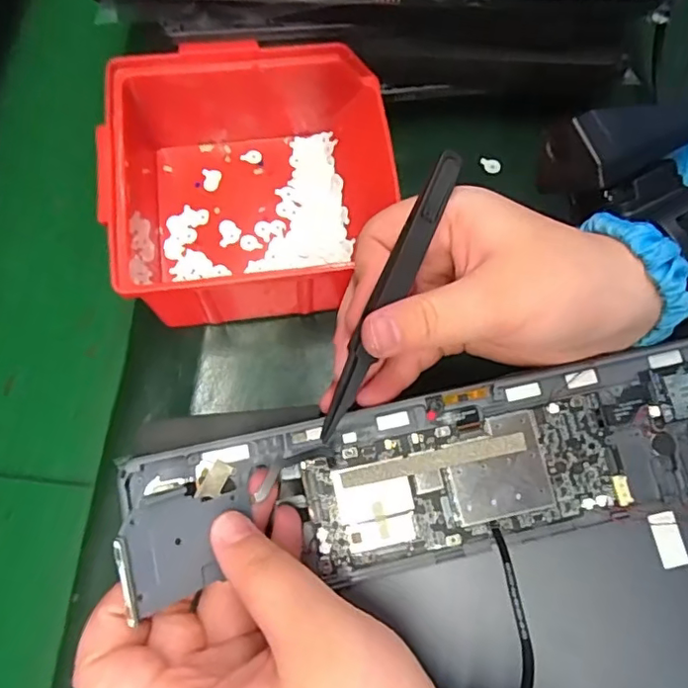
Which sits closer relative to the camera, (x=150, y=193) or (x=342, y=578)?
(x=342, y=578)

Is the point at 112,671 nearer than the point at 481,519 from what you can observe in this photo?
Yes

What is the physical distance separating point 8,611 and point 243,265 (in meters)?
0.216

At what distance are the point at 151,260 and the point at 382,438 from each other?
0.164 metres

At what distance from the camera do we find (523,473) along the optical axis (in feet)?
0.737

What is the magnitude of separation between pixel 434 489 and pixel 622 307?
9.8 cm

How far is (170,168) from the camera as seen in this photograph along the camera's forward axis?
320 mm

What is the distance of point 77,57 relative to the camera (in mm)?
351

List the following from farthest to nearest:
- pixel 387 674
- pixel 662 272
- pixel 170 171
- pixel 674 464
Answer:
pixel 170 171 → pixel 674 464 → pixel 662 272 → pixel 387 674

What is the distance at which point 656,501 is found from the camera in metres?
0.226

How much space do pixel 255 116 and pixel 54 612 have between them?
0.293 metres

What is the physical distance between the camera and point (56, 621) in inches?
11.49

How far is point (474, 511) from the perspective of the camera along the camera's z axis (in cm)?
22.2

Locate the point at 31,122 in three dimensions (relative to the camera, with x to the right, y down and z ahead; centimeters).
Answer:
(-19.5, -13.8, 35.1)

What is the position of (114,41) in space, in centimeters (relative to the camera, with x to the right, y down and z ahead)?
(-14.0, -18.5, 34.5)

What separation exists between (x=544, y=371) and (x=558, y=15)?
0.553 feet

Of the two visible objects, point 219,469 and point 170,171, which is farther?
point 170,171

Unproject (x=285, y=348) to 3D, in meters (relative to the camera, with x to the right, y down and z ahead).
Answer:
(-0.031, 0.002, 0.301)

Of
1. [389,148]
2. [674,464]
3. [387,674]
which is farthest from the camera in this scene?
[389,148]

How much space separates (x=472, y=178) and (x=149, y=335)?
204 mm

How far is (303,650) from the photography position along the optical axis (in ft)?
0.501

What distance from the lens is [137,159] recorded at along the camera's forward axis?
0.316 metres

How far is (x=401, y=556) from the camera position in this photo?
21.9 centimetres
